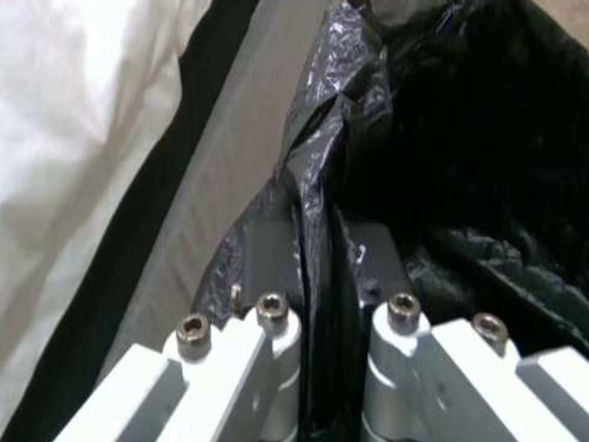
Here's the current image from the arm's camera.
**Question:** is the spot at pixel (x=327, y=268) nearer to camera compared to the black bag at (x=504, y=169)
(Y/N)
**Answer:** Y

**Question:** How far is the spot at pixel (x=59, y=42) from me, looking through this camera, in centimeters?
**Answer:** 23.9cm

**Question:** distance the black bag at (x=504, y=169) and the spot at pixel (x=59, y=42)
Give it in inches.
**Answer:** 10.2in

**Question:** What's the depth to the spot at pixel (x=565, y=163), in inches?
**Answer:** 7.4in

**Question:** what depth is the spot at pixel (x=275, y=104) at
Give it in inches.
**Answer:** 28.8in

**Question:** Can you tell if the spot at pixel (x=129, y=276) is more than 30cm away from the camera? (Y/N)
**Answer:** Y

